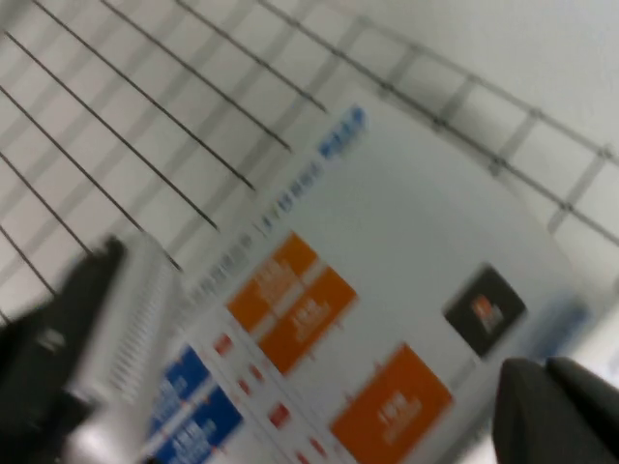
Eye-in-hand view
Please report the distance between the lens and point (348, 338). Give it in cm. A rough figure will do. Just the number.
40
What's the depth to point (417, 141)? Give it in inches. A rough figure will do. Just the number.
18
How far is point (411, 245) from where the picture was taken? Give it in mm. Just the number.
423
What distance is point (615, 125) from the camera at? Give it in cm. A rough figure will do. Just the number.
40
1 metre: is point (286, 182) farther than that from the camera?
No
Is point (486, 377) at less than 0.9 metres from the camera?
Yes
